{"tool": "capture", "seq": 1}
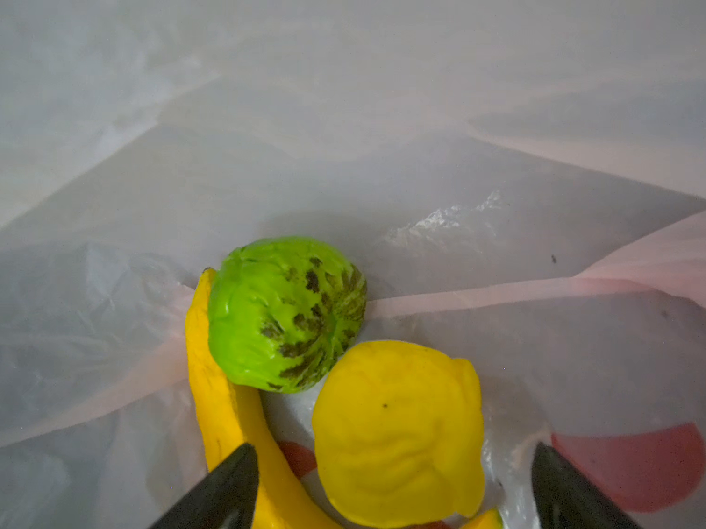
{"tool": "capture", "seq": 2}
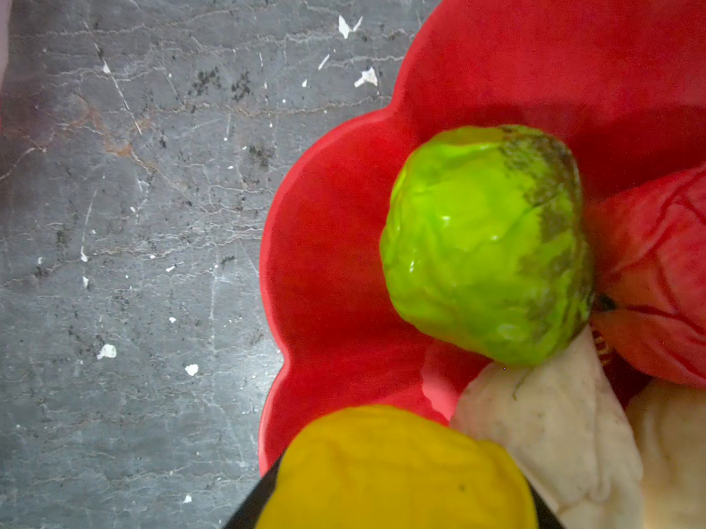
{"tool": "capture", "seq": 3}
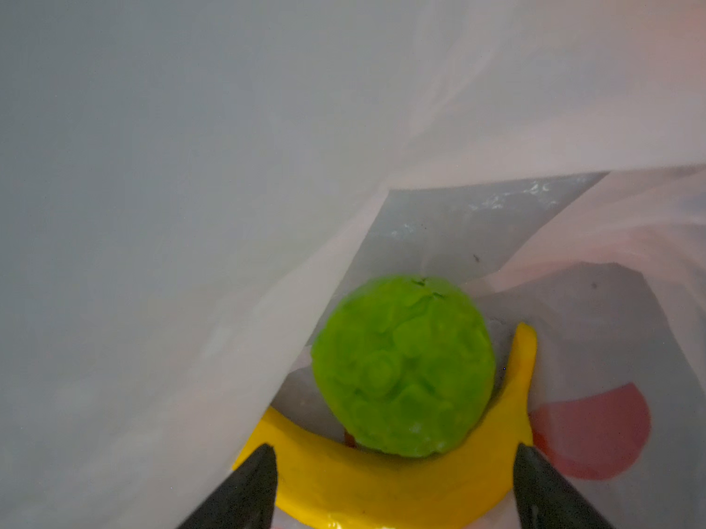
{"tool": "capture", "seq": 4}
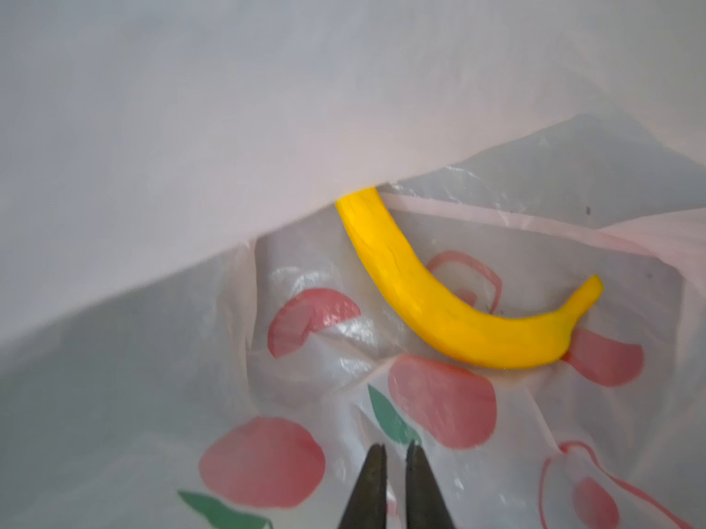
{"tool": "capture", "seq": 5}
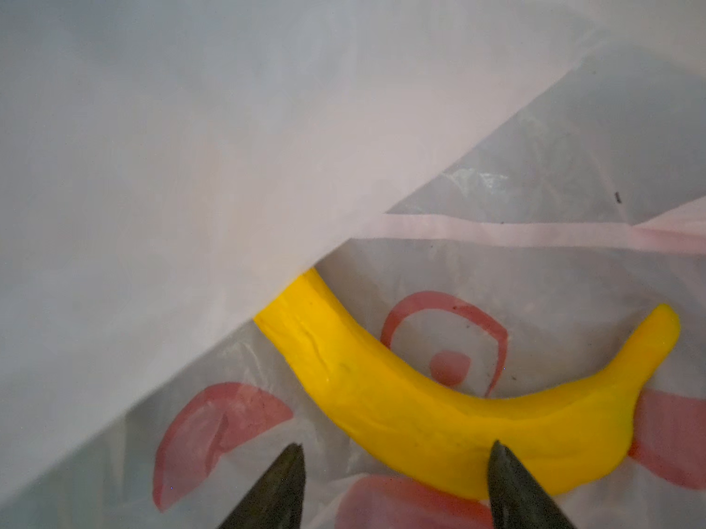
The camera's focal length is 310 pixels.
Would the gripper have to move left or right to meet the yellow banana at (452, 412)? Right
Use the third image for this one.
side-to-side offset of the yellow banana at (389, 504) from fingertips Left 0.1 inches
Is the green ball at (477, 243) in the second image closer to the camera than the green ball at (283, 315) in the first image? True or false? True
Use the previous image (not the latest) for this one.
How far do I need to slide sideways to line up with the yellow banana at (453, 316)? Right 1.3 inches
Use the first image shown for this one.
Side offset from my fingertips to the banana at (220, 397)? Left 3.3 inches
